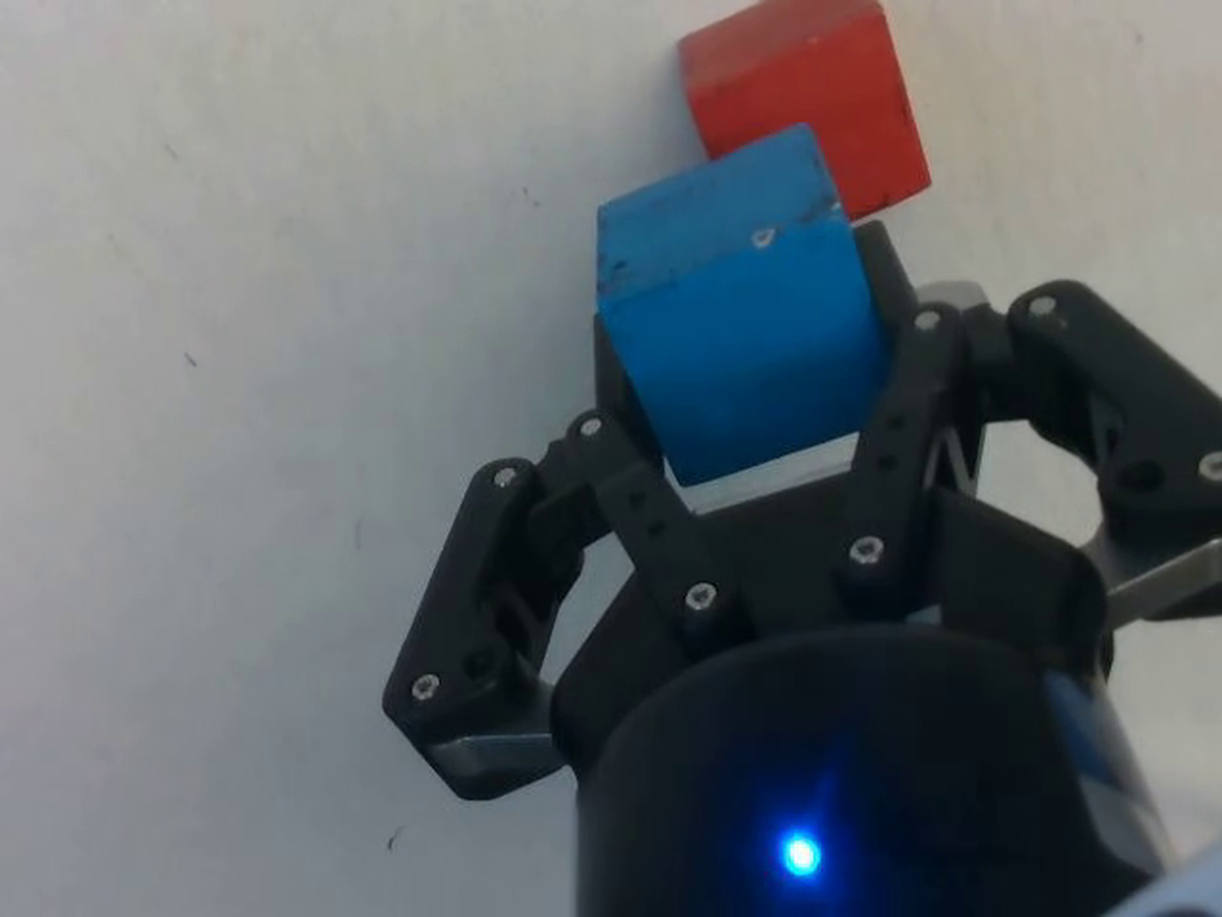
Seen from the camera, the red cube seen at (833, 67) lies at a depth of 28.0 cm.
